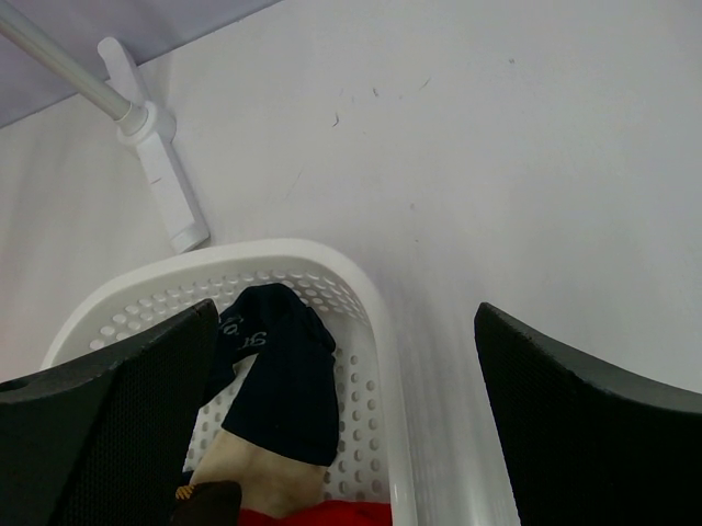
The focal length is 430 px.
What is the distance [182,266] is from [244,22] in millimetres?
365

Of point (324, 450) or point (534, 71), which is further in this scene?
point (534, 71)

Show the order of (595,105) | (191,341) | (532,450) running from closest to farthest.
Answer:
(532,450)
(191,341)
(595,105)

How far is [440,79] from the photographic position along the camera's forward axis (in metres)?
0.36

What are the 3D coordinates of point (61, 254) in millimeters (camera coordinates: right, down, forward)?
(-309, -8, 452)

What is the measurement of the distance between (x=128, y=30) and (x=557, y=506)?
2.094 feet

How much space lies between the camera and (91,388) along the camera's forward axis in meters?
0.08

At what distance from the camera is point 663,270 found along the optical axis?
0.25 meters

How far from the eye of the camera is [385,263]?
0.31 m

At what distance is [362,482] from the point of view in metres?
0.26

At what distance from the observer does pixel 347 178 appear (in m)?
0.35

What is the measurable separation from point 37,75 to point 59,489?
0.68 metres

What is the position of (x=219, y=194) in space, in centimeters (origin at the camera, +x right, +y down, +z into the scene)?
(-12.4, -6.4, 40.0)

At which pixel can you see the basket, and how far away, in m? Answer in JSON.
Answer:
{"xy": [373, 317], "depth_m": 0.205}

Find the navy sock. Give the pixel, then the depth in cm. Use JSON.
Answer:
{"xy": [279, 373], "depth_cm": 24.3}

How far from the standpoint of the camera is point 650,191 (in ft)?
0.87

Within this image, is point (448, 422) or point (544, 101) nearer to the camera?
point (448, 422)

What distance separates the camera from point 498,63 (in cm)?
34.5

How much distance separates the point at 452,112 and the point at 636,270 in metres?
0.18
